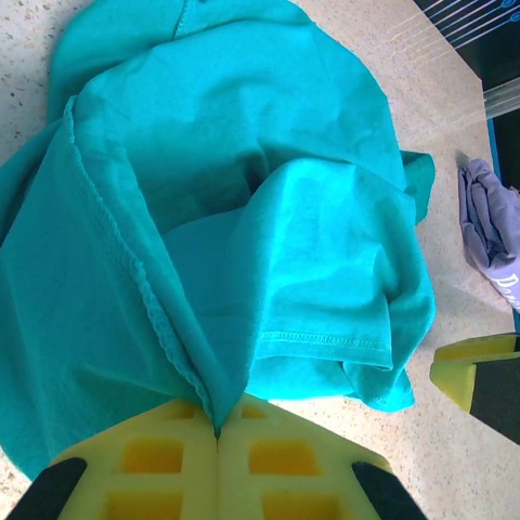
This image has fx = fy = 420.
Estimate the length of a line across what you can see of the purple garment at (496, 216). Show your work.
True span ~ 18.0 cm
Edges: (492, 171), (505, 297)
Span in the image = sqrt((505 - 492)**2 + (297 - 171)**2) = 127 px
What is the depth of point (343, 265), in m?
0.277
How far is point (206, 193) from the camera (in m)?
0.251
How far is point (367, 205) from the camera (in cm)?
28.9
